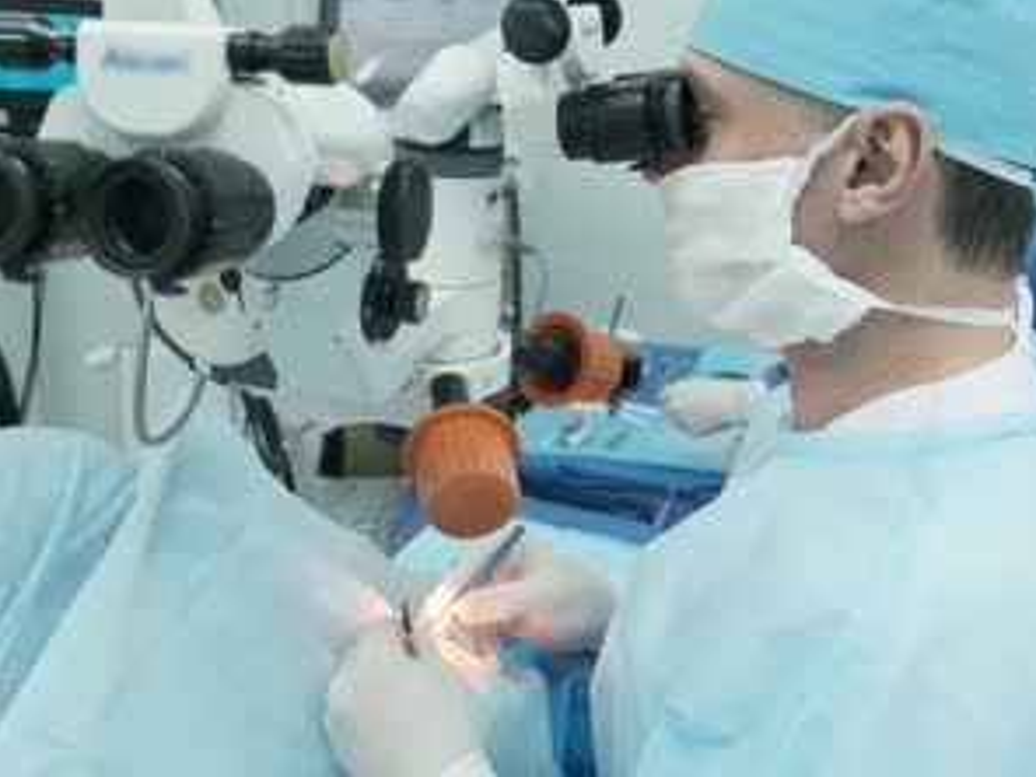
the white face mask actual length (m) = 0.195
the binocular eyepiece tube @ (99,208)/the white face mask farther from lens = white face mask
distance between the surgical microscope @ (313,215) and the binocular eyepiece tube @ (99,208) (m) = 0.136
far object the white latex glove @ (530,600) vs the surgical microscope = white latex glove
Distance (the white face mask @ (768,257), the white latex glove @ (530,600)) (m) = 0.263
